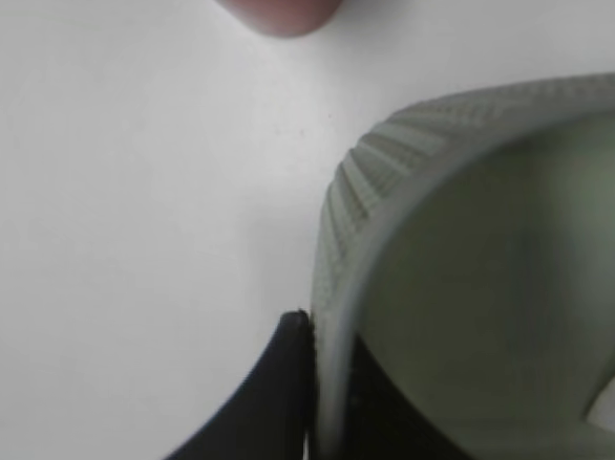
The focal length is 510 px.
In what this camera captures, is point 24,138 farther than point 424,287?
Yes

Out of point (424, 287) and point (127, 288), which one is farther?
point (127, 288)

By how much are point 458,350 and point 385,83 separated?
0.10 metres

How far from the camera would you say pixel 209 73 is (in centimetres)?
20.5

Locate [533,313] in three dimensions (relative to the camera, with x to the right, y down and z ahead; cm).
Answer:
(7.9, 2.9, 18.4)

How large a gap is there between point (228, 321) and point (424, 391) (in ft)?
0.32

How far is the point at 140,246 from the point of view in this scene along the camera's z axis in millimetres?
227

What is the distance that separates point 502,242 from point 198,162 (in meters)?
0.12

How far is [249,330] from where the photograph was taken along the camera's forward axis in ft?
0.77

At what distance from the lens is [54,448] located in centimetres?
25.9

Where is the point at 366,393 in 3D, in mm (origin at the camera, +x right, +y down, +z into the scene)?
(10, 26, 85)

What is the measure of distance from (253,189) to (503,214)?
0.10 m

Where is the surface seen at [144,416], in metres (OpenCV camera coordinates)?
(-0.078, 0.089, 0.250)

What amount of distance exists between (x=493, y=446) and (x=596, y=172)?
100 millimetres

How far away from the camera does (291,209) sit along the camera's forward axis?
0.716 ft

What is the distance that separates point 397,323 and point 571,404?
7.8 centimetres

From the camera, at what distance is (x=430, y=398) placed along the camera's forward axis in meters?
0.18

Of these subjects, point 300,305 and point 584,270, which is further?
point 300,305

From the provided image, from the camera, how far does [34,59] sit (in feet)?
0.69

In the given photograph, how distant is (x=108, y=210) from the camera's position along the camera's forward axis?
22.3 centimetres

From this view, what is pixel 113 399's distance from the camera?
0.816 ft
